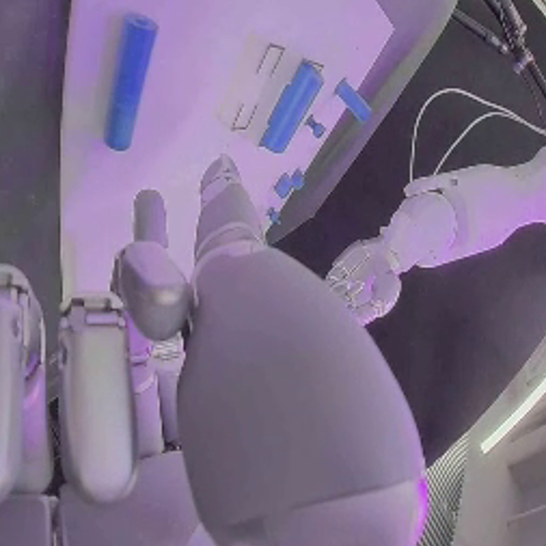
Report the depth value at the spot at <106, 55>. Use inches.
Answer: 3.7 inches
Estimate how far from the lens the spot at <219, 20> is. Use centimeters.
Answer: 12.8 centimeters
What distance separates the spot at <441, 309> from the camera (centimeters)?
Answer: 88.1 centimeters
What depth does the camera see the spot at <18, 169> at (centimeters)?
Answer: 9.5 centimeters
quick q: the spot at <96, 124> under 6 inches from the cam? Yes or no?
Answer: yes
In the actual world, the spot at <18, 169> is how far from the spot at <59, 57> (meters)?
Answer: 0.047 meters
